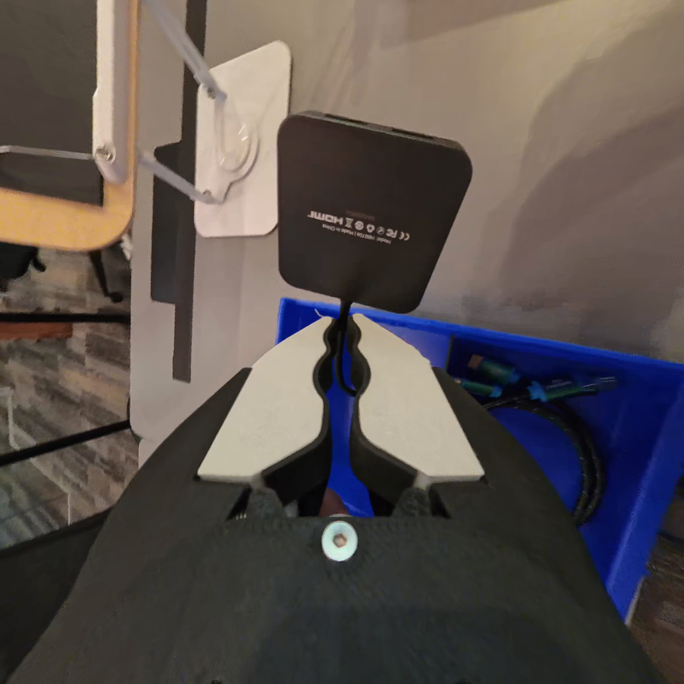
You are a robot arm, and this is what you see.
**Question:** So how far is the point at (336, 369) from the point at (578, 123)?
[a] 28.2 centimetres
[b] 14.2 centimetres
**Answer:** a

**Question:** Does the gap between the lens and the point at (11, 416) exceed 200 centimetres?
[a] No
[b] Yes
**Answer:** b

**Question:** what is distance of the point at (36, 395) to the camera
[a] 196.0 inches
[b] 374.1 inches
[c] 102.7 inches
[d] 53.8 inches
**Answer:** c

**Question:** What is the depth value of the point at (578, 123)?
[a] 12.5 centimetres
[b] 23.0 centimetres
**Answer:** b

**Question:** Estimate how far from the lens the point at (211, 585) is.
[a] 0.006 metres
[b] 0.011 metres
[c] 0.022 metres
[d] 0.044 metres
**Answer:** d

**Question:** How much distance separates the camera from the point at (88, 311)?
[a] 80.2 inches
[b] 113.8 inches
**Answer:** a

